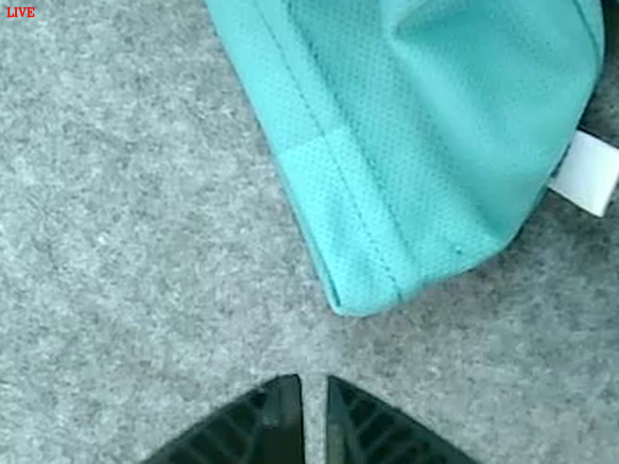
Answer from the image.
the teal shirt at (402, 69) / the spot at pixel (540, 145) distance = 0.031m.
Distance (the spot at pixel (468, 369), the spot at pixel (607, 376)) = 0.031m.
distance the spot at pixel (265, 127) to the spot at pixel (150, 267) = 0.046m.
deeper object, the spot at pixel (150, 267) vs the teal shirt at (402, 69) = The spot at pixel (150, 267).
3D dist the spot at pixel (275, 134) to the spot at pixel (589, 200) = 0.068m.
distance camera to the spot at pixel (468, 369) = 0.183m.
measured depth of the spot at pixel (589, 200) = 0.159m.
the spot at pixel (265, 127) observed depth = 0.179m.
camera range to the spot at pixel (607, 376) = 0.177m.
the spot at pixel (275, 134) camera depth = 0.178m.
